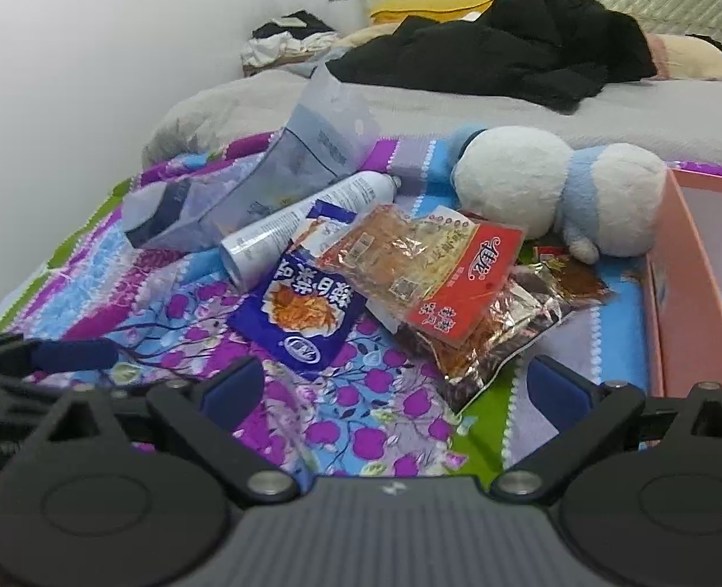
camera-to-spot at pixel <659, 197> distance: 11.8 in
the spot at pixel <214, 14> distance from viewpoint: 55.1 in
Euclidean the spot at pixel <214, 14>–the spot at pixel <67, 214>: 39.8 in
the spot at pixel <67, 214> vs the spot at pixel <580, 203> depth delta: 26.2 in
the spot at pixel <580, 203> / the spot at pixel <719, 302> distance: 8.5 in
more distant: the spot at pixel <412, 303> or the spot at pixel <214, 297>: The spot at pixel <214, 297>
